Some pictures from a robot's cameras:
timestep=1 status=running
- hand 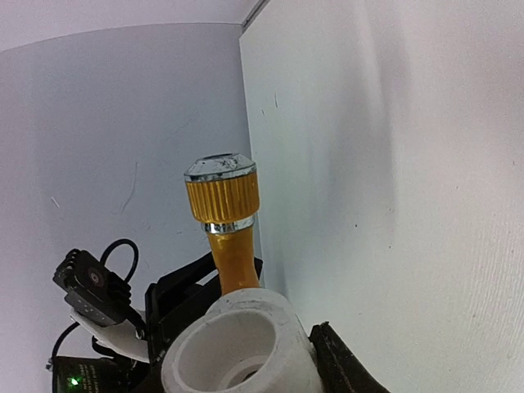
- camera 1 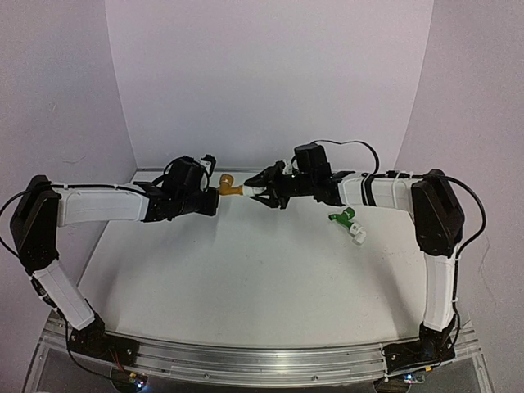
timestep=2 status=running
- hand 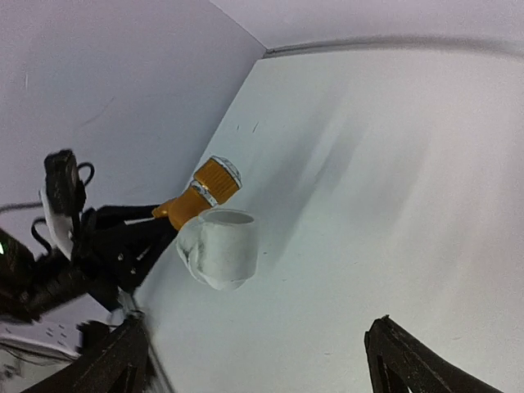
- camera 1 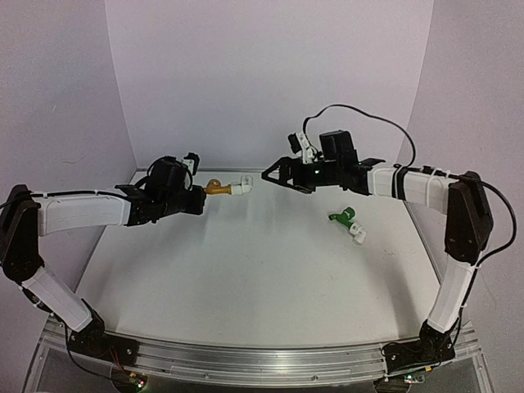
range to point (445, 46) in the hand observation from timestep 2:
297 mm
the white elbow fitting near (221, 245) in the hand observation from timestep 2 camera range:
168 mm
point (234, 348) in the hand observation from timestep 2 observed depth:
377 mm
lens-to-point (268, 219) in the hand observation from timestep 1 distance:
594 mm
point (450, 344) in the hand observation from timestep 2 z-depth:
192 mm
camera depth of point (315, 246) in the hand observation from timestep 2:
349 mm
